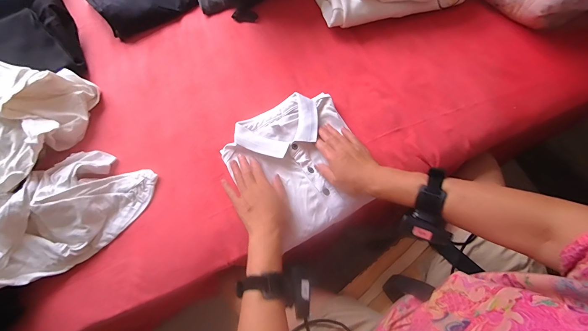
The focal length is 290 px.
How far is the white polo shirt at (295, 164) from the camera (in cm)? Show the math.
Edge pixels: (268, 110), (330, 226)
Physical size ≈ 25.1 cm
Apparent size = √((330 − 268)² + (226 − 110)²) = 132 px
Depth = focal length × physical size / apparent size = 290 × 25.1 / 132 = 55.1 cm
